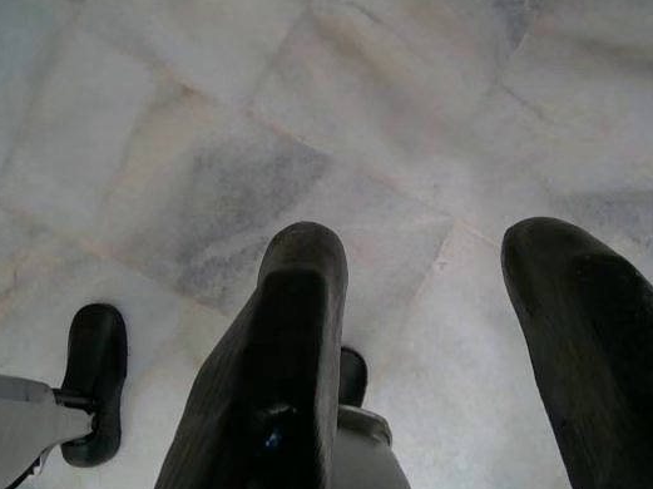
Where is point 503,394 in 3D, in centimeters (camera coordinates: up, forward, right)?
(-19.2, 63.9, 22.8)

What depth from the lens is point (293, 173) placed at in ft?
2.185

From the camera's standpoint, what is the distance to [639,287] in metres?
0.068

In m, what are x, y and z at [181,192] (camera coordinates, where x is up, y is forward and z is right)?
(0.068, 0.672, -0.190)

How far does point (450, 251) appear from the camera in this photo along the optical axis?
653 mm

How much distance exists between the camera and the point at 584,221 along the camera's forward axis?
0.647m

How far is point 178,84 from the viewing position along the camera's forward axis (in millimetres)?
681

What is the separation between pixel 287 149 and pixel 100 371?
358 millimetres

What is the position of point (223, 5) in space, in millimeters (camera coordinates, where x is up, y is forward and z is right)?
(325, 684, -139)

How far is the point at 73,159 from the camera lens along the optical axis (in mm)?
682

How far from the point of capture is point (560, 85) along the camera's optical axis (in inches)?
25.82

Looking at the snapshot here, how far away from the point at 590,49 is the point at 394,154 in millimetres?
307

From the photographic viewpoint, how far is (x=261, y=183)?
26.27 inches

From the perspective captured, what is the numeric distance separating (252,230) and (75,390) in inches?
11.05

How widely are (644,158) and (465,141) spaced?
242 millimetres

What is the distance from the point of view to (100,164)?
2.229ft

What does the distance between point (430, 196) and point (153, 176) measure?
1.201 feet

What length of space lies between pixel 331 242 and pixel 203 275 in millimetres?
600
